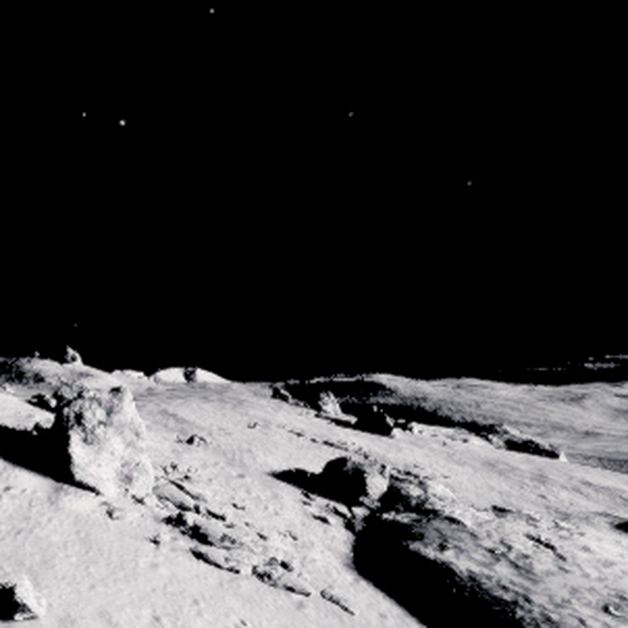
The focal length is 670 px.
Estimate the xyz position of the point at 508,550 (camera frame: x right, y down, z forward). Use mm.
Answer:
(6407, 8082, 22248)

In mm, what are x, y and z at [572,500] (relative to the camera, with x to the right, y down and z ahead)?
(17322, 13157, 46461)

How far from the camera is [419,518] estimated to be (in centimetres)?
2624

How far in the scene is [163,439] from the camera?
94.3 feet

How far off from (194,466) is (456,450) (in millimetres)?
43570

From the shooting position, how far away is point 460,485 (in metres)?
43.7

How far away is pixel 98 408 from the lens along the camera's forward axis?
66.0 ft

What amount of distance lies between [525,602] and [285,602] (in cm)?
718

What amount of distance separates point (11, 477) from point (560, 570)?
17022 millimetres

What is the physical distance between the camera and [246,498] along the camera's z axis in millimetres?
24009

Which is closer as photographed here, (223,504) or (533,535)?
(223,504)

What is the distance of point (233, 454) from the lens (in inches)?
1231

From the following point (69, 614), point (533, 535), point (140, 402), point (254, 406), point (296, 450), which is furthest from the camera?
point (254, 406)

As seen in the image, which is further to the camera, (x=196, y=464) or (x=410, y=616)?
(x=196, y=464)

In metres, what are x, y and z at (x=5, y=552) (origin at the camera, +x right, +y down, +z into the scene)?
(-6.54, 5.08, 12.72)

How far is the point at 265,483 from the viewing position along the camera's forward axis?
27.6 meters

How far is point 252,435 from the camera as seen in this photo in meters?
40.2

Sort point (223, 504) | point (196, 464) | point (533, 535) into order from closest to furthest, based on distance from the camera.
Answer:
point (223, 504) → point (533, 535) → point (196, 464)

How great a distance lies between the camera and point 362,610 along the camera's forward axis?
17.0 metres

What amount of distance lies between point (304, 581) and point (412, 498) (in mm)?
13889

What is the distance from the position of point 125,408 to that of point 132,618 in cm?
957

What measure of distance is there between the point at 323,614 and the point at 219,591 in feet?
9.18

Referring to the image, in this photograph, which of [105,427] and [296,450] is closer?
[105,427]
